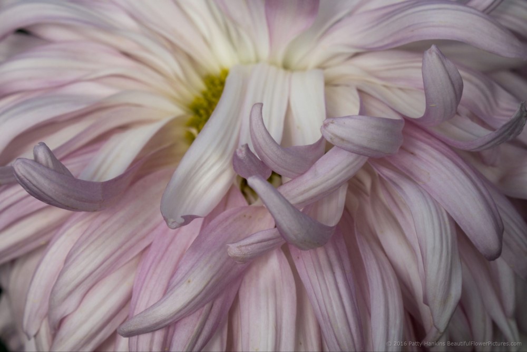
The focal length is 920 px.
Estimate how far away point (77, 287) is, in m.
0.189
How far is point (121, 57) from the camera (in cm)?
21.4
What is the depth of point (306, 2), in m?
0.188
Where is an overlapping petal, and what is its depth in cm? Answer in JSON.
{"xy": [201, 269], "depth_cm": 17.8}
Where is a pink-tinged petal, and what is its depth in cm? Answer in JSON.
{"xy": [427, 244], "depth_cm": 17.5}
